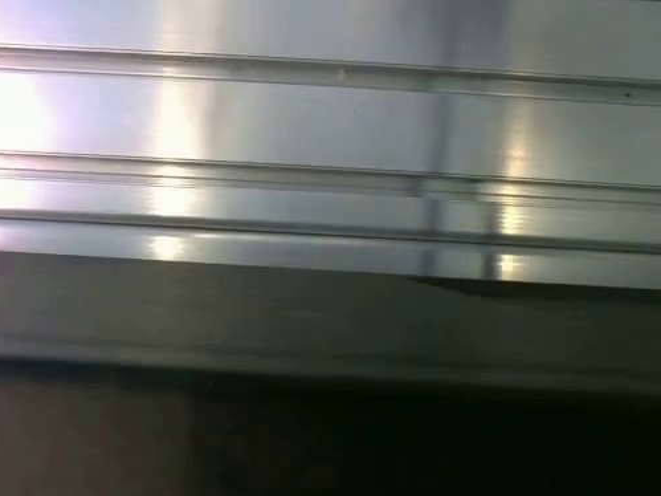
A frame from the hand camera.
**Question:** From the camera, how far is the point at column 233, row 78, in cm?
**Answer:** About 20.1 centimetres

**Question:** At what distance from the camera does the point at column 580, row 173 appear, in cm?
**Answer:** About 21.2 centimetres

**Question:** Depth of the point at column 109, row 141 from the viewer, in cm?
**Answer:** About 19.8 centimetres

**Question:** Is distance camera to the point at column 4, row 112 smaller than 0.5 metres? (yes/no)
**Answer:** Yes

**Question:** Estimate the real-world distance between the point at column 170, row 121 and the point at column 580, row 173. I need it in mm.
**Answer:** About 163 millimetres

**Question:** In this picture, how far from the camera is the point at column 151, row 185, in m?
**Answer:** About 0.211 metres

